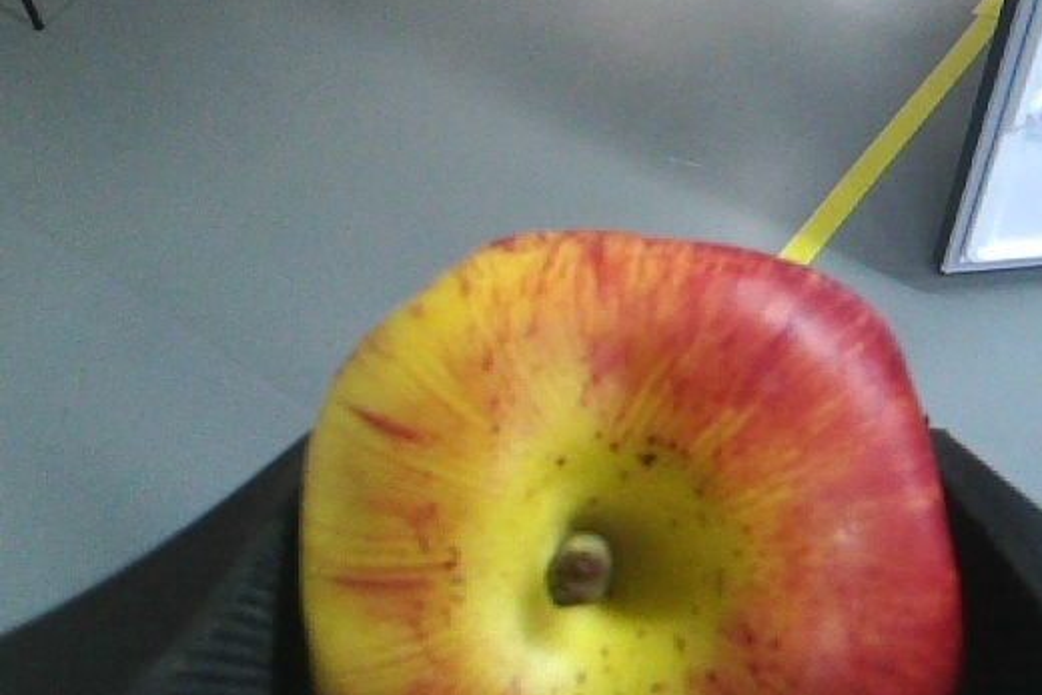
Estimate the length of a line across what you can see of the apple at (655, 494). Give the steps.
True size ≈ 6.0 cm
Edge pixels: (303, 494), (942, 494)
Size in the image = 942 - 303 = 639 px
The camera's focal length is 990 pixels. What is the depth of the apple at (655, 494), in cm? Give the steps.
Distance = focal length * true size / size in the image = 990 * 6.0 / 639 = 9.3 cm
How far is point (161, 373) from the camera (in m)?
1.607
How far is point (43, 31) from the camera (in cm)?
231.7
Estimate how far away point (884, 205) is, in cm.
180.7
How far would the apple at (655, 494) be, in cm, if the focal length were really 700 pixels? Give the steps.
Distance = focal length * true size / size in the image = 700 * 6.0 / 639 = 6.6 cm
